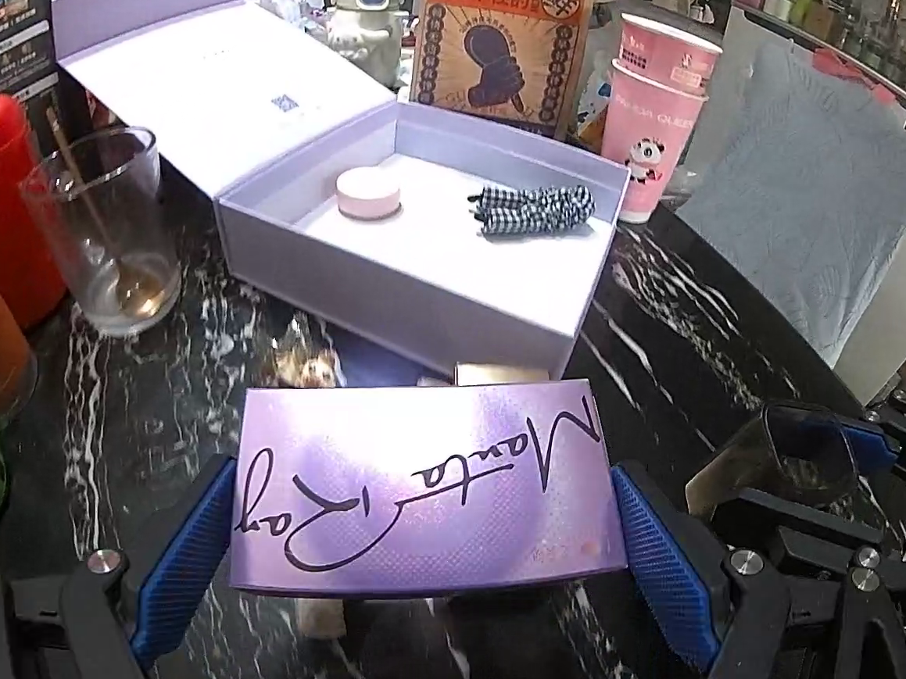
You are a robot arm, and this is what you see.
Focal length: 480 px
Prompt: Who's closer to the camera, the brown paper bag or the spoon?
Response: Going with the spoon.

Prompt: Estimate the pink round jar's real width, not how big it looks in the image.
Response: About 5.0 centimeters.

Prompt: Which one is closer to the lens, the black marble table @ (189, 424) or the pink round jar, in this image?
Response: the black marble table

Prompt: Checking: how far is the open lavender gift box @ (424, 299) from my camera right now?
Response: 23.8 centimeters, roughly.

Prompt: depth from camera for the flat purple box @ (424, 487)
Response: About 10.2 centimeters from the camera.

